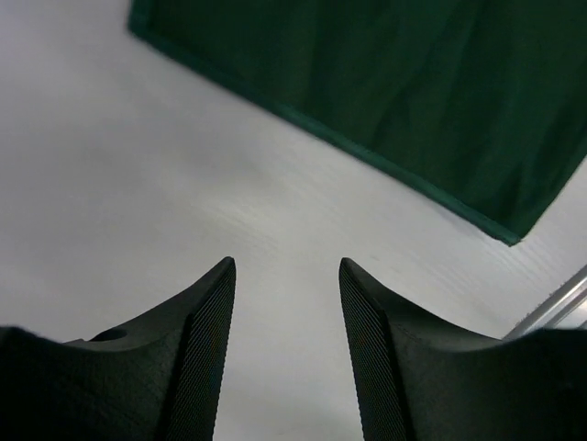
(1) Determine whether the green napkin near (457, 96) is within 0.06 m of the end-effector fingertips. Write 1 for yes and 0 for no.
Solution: 0
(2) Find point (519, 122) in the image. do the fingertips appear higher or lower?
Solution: lower
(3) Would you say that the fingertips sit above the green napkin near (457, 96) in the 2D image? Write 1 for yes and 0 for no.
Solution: 0
